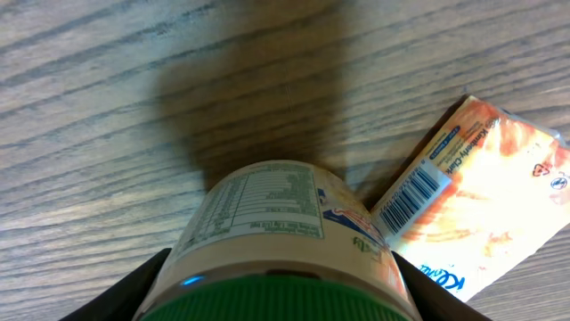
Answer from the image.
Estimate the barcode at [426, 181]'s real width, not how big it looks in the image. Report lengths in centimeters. 1.3 cm
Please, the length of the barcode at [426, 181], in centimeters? 2.9 cm
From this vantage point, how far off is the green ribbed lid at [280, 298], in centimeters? 5.3 cm
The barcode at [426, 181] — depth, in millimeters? 108 mm
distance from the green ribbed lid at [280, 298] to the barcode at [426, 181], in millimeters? 79 mm
